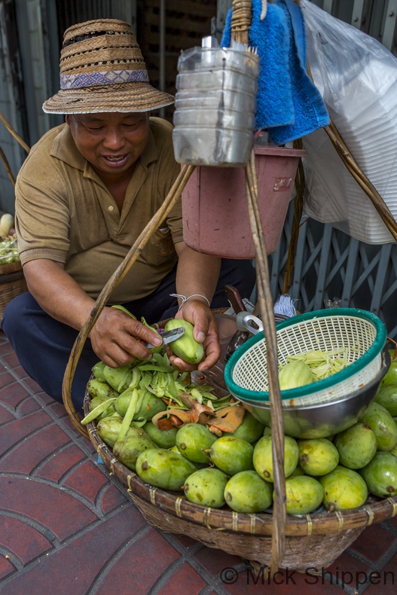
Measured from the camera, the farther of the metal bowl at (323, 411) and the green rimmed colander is the green rimmed colander.
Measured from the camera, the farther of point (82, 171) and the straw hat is point (82, 171).
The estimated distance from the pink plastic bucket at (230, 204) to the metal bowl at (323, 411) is 40.1 cm.
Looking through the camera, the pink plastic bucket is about 107.2 cm away.
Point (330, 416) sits 100.0 cm from the camera.
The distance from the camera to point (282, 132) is 109.4 cm.
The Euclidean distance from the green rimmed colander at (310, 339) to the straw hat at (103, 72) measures 78.7 cm.
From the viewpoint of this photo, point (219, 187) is 105.6 cm away.
